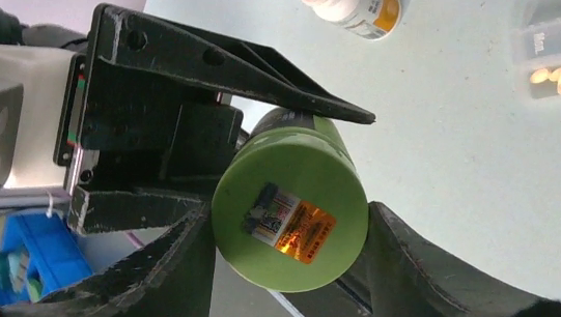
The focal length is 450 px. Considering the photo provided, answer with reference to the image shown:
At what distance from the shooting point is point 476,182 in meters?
0.369

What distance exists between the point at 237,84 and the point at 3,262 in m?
0.891

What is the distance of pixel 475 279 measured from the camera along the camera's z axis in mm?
83

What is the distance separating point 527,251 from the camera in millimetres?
340

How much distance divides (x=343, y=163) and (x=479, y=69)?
11.46 inches

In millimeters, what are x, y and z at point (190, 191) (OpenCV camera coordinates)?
(-43, 16, 216)

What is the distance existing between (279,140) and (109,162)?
10.4cm

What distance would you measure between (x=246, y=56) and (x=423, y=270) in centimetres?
16.1

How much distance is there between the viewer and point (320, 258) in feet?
0.443

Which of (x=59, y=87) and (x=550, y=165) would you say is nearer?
(x=59, y=87)

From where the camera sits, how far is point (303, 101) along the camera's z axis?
0.203 m

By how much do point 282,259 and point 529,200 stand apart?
28.2 centimetres

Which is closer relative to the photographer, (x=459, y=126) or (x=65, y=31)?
(x=65, y=31)

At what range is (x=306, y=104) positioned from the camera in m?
0.203

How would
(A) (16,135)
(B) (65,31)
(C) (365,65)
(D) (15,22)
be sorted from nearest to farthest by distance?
(A) (16,135) → (D) (15,22) → (B) (65,31) → (C) (365,65)

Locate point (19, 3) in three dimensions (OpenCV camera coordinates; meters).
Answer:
(-0.379, -0.225, 0.655)

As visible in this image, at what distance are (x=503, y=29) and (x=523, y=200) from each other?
0.139 meters

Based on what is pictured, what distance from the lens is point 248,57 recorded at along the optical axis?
0.223 metres

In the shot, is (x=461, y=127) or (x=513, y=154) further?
(x=461, y=127)

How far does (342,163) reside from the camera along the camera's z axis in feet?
0.425

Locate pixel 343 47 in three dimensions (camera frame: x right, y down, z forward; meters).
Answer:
(0.066, -0.116, 0.462)

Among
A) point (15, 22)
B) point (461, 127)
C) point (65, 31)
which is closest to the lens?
point (15, 22)

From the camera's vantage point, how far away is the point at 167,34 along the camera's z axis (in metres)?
0.181
